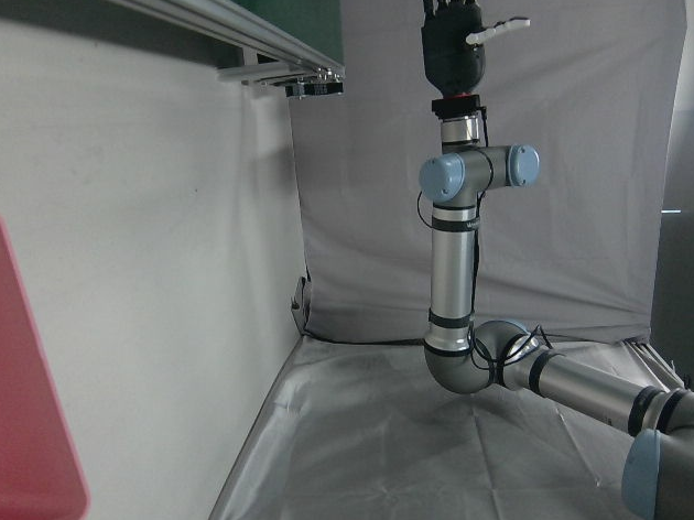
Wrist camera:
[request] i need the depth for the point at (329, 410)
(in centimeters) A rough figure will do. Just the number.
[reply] 111
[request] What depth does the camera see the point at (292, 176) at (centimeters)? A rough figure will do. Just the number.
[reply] 135
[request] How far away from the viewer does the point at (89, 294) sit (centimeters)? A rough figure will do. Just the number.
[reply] 54
